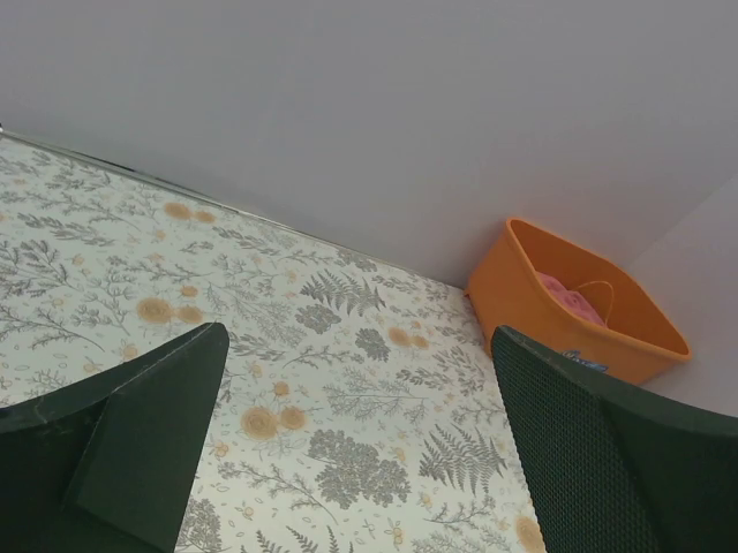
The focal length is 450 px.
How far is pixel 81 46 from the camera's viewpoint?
58.5 cm

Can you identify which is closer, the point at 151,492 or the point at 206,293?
the point at 151,492

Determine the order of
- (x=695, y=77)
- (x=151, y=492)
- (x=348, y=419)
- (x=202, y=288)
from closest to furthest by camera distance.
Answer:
1. (x=151, y=492)
2. (x=348, y=419)
3. (x=202, y=288)
4. (x=695, y=77)

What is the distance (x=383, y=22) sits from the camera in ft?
2.008

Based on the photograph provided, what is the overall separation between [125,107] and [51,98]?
0.095 m

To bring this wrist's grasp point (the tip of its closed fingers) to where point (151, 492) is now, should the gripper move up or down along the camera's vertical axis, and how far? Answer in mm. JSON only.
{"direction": "down", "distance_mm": 29}

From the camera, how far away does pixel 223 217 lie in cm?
71.3

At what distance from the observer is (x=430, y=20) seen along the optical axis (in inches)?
24.28

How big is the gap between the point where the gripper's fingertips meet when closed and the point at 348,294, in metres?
0.579

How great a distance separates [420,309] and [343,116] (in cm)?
34.6

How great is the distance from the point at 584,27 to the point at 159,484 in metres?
0.777

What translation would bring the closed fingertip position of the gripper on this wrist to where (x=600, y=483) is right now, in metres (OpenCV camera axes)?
(0.046, 0.019, -0.067)

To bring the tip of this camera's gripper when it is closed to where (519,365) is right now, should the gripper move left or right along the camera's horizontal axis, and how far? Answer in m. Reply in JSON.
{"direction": "right", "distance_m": 0.045}

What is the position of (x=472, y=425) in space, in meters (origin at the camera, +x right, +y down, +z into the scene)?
(0.161, 0.208, 0.648)

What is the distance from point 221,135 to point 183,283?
0.837ft

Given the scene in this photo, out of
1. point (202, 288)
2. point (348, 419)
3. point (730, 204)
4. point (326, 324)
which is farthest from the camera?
point (730, 204)

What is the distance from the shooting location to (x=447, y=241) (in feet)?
2.918

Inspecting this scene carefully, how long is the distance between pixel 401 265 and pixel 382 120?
0.307 metres

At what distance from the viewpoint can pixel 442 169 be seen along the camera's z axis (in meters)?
0.778

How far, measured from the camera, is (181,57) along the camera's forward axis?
60.9 centimetres

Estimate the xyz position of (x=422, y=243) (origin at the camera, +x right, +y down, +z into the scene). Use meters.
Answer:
(0.122, -0.072, 0.883)

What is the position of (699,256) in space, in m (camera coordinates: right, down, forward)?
(0.658, -0.047, 0.866)

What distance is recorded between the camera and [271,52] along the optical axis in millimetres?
620

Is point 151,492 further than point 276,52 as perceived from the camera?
No

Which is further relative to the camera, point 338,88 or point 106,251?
point 338,88

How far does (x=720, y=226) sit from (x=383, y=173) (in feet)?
2.143

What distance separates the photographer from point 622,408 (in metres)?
0.079
